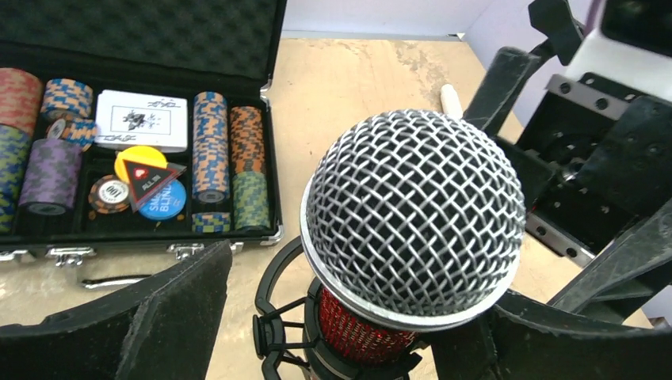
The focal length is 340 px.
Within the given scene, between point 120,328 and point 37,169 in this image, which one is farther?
point 37,169

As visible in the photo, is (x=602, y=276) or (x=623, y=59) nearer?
(x=602, y=276)

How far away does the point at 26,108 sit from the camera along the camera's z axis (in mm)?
334

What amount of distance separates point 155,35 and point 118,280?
275mm

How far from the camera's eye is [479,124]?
19.3 cm

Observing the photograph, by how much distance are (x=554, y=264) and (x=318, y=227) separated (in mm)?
649

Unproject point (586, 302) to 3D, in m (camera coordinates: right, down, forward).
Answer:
(0.103, 0.046, 0.141)

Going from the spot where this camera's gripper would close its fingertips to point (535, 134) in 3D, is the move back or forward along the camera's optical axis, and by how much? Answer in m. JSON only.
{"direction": "forward", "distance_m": 0.054}

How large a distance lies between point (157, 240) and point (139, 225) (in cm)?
4.3

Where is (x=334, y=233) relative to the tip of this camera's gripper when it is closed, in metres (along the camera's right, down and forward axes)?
(0.006, -0.015, -0.070)

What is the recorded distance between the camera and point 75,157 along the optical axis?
1.098 feet

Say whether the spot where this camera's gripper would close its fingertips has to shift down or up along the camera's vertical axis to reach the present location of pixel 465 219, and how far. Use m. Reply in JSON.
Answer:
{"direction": "up", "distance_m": 0.019}

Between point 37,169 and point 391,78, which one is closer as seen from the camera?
point 37,169

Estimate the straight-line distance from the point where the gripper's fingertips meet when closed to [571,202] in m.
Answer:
0.149

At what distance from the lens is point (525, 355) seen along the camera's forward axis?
0.063m

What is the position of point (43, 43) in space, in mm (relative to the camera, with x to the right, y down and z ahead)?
(-322, -162, 364)

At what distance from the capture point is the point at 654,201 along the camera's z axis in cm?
15.8

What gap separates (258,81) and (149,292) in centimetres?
41.3

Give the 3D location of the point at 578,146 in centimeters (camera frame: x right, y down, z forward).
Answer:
(13.2, -2.6, 18.8)

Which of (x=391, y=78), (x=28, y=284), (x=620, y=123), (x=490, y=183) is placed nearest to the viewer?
(x=490, y=183)

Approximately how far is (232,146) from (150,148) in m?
0.089

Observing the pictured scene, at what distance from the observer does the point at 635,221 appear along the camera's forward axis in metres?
0.170

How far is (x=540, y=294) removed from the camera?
54.9 cm

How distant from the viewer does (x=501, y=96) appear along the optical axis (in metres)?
0.188

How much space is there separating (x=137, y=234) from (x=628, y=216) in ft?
1.230

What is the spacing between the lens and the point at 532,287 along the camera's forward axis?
550 mm

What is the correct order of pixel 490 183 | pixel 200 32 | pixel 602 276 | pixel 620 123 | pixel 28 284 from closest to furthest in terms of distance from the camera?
pixel 490 183 < pixel 602 276 < pixel 620 123 < pixel 28 284 < pixel 200 32
